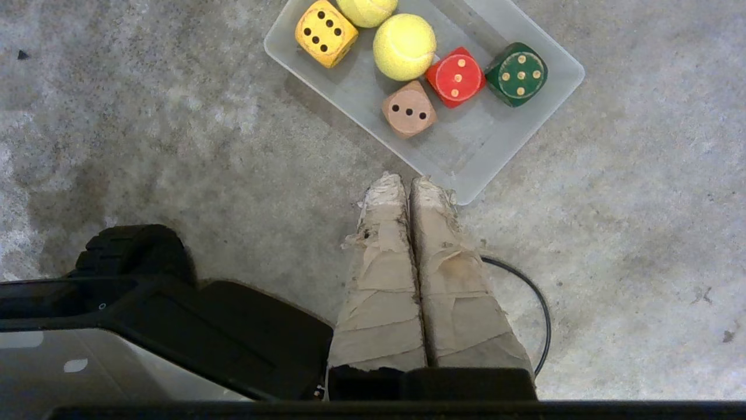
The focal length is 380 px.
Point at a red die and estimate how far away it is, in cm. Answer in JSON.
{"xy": [454, 76], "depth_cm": 37.7}
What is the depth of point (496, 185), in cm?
46.5
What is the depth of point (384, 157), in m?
0.459
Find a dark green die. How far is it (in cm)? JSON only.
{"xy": [516, 72], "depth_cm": 37.2}
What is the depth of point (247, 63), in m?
0.433
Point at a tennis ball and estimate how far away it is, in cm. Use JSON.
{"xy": [405, 35], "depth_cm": 35.8}
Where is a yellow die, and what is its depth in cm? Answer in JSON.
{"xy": [324, 30], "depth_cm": 36.6}
